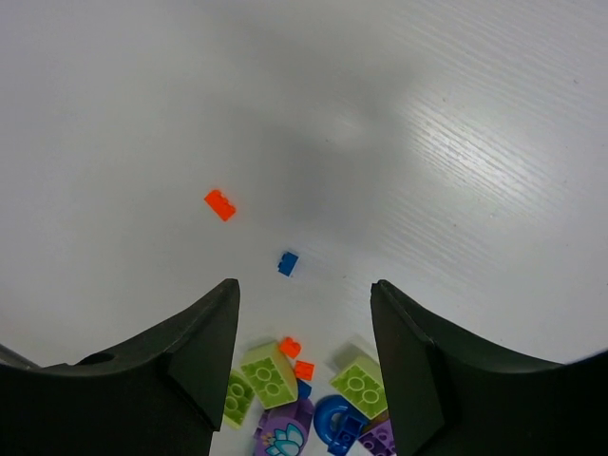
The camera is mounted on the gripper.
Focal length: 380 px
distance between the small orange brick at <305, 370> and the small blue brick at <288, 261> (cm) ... 10.2
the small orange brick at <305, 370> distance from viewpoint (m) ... 0.322
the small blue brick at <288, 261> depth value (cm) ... 29.0
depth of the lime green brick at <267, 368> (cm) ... 30.7
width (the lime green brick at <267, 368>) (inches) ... 1.4
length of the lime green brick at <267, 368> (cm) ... 5.2
